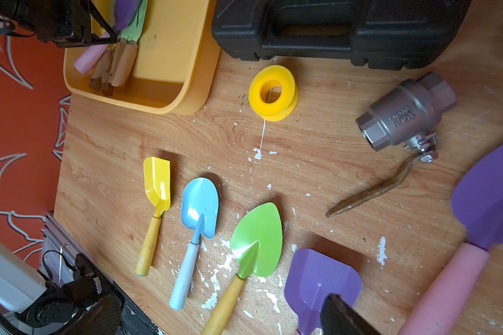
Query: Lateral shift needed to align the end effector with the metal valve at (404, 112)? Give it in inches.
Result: 6.2 inches right
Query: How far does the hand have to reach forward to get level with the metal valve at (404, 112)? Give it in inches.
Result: 5.2 inches
